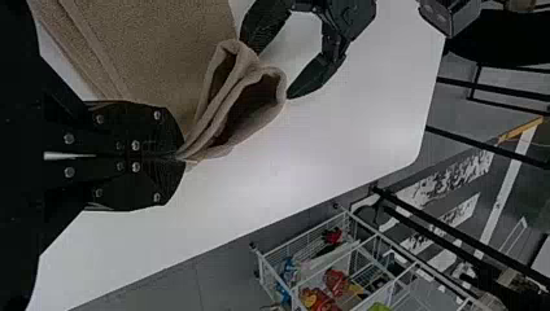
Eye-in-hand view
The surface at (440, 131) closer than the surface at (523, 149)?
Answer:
Yep.
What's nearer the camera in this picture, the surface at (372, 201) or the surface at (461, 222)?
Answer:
The surface at (372, 201).
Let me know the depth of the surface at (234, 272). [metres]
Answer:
1.73 metres.
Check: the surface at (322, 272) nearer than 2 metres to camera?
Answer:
Yep.
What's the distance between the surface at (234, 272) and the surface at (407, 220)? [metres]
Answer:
1.47 metres.
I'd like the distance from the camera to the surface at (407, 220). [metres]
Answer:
2.31 metres.
